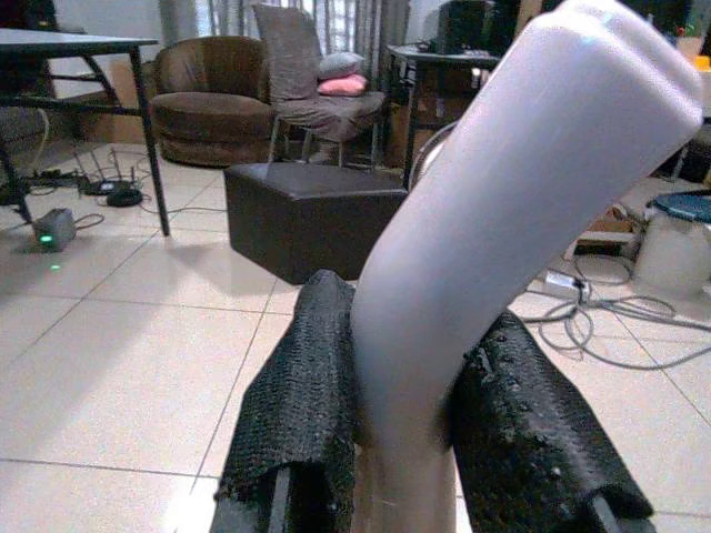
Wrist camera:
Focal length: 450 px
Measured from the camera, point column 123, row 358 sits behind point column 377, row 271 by 94.3 cm.
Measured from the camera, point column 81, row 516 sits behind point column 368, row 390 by 63.9 cm.
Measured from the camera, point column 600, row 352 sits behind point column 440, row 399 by 104.1 cm.
